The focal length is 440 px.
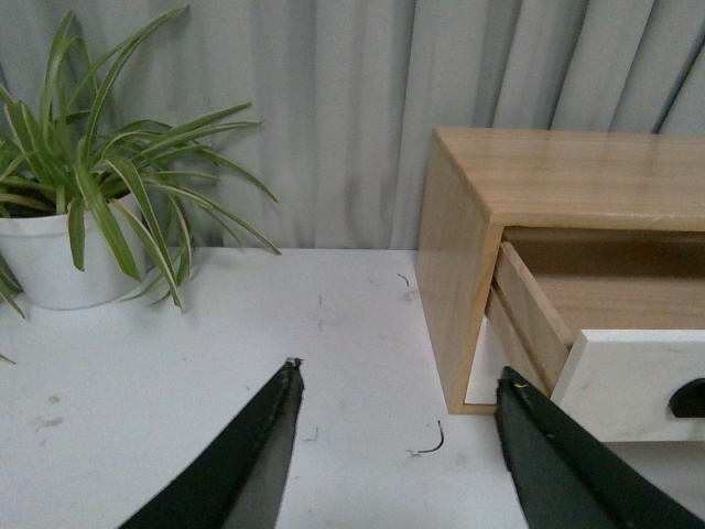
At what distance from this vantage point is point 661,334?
220 millimetres

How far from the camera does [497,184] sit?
0.36 metres

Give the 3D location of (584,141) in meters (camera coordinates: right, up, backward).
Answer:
(0.268, 0.150, -0.505)

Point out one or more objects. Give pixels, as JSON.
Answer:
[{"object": "potted spider plant", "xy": [66, 220]}]

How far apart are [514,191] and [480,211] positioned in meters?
0.04

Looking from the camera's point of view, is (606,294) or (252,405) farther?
(606,294)

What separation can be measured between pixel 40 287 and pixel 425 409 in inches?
18.24

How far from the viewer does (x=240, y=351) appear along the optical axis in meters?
0.50

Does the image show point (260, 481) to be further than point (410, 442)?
No

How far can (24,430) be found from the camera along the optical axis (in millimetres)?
394

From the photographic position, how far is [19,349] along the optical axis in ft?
1.58

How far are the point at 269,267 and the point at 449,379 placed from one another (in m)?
0.33

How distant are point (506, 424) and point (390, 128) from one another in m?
0.54

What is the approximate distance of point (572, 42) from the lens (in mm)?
533

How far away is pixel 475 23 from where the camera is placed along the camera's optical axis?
0.51 meters

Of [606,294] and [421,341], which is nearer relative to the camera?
[606,294]

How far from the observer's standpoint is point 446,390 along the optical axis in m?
0.43

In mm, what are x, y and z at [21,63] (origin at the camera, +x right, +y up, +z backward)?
(-402, 252, -530)
